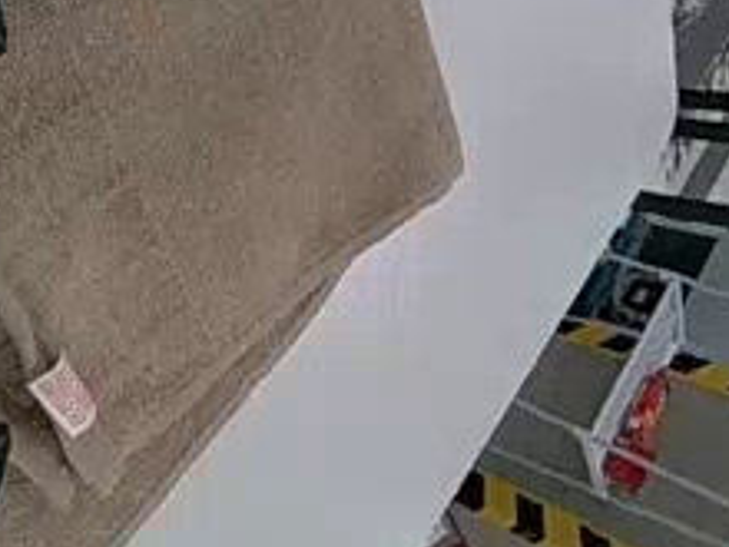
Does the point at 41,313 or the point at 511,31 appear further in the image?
the point at 511,31

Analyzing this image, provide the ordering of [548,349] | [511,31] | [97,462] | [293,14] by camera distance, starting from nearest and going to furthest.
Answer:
[97,462] < [293,14] < [511,31] < [548,349]

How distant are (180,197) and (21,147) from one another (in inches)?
2.54

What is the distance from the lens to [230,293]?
29.1 cm

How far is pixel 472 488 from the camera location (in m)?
2.211

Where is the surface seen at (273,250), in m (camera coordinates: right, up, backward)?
(-0.039, 0.010, -0.305)

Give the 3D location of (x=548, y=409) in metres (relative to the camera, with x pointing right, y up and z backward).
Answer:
(0.553, -0.412, -2.279)

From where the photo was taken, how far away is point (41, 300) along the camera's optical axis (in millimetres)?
226

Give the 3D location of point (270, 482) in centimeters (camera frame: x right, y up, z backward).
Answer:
(-4.8, -10.3, -36.0)

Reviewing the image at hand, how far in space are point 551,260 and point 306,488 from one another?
10.50 inches

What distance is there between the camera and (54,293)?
0.751 feet

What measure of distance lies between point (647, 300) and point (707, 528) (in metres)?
0.764

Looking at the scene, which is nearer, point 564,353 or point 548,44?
point 548,44

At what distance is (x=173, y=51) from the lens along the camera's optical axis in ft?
0.799

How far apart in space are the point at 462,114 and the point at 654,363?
1760 mm

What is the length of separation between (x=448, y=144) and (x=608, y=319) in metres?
2.216

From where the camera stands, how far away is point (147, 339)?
26.4cm

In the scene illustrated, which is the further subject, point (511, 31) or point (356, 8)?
point (511, 31)

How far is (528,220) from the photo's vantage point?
508 mm

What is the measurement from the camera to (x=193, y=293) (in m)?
0.277

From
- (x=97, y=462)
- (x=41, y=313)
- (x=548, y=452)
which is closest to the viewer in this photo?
(x=41, y=313)

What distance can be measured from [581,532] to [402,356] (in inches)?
71.19

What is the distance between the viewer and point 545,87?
48.0 cm
